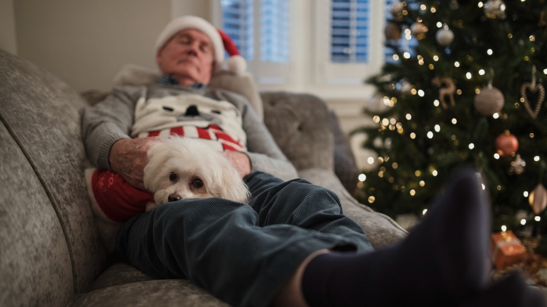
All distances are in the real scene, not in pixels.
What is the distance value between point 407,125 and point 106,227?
1750 mm

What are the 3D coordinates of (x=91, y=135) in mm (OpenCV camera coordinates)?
(-605, -59, 1331)

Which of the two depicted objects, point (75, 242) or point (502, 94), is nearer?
point (75, 242)

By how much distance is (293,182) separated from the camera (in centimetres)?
107

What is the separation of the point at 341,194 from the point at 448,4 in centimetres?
134

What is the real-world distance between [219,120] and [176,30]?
0.64 meters

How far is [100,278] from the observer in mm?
1104

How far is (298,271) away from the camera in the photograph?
2.39ft

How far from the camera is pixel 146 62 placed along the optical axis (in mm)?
2387

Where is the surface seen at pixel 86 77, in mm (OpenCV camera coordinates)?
(-1075, -436, 2303)

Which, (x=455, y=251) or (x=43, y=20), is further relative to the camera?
(x=43, y=20)

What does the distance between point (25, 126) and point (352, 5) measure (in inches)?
119

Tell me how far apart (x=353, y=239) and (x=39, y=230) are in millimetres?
693

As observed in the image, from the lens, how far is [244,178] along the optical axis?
1.39 meters

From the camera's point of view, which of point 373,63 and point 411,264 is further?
point 373,63

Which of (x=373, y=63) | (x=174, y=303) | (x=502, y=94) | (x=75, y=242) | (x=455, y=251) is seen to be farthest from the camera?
(x=373, y=63)

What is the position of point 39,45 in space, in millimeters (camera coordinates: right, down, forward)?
(-1277, -591, 2188)

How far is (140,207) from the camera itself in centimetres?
118

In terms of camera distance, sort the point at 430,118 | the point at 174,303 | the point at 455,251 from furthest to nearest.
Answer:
1. the point at 430,118
2. the point at 174,303
3. the point at 455,251

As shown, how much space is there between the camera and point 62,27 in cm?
221

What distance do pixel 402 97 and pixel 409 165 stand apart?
40 cm

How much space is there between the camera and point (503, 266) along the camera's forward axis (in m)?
2.07

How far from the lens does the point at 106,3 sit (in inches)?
89.4
